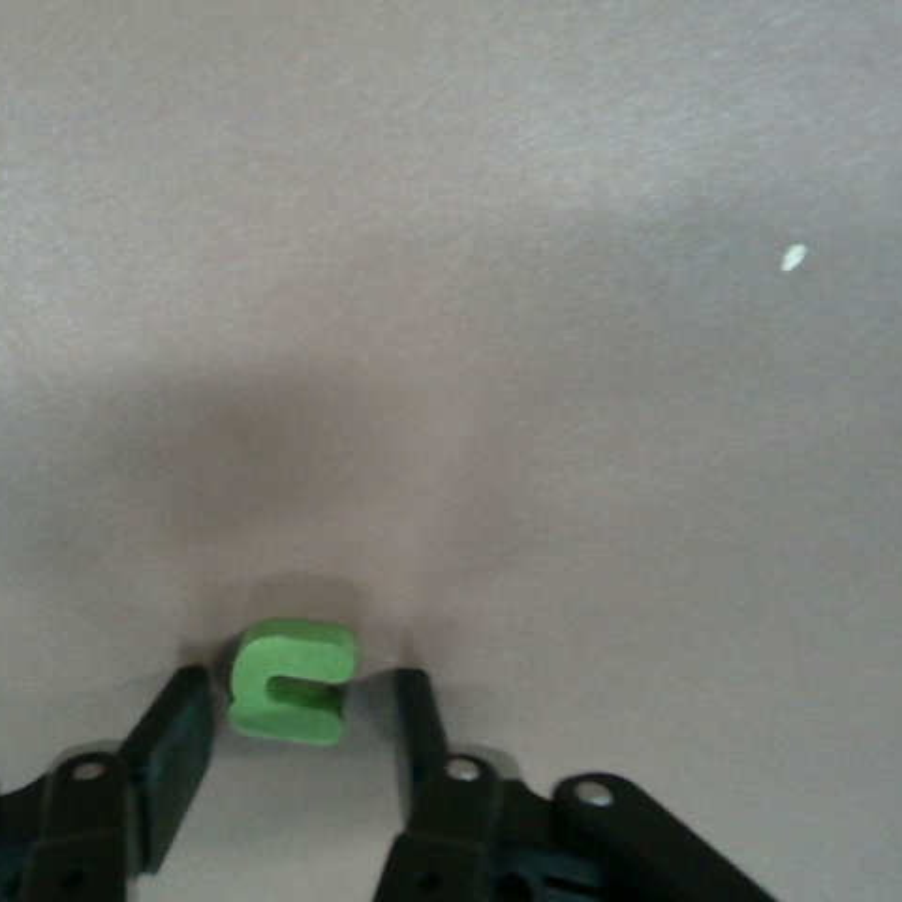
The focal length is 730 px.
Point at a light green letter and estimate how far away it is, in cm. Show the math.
Pixel: (292, 677)
Endpoints: (283, 739), (299, 620)
Apparent size = √((299 − 283)² + (739 − 620)²) = 120 px
Real size ≈ 2.4 cm
Distance = focal length × real size / apparent size = 730 × 2.4 / 120 = 14.6 cm
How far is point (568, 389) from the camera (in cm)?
13.9
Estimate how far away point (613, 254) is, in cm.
13.3
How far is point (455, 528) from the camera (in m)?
0.145
